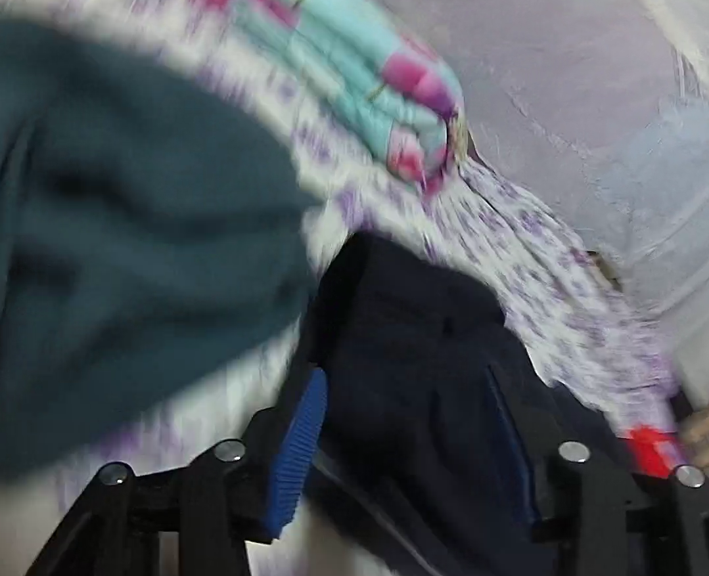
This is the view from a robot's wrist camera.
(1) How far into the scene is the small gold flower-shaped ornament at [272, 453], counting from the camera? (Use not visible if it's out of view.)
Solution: not visible
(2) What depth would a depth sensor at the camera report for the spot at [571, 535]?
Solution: approximately 0.053 meters
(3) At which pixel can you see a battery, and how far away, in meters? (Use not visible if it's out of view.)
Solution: not visible
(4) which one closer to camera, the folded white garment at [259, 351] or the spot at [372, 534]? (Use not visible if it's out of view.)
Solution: not visible
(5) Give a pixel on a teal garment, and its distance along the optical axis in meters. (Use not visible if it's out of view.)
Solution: [76, 238], 0.102 meters
